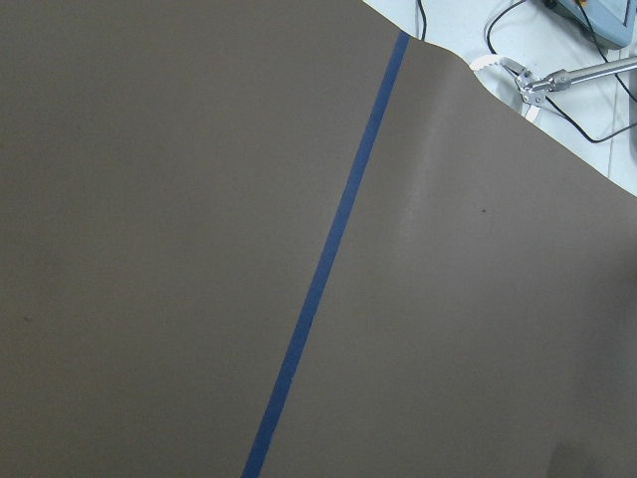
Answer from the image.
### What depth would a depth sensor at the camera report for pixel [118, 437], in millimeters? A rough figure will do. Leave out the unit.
243

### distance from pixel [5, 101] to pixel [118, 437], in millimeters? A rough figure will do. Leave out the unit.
192

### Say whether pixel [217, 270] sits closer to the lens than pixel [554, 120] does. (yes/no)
Yes

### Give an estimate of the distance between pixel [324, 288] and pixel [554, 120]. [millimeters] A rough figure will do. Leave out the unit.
496

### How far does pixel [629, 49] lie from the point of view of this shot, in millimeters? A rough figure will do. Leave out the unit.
759

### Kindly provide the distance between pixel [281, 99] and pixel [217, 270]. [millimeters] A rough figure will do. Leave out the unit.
132

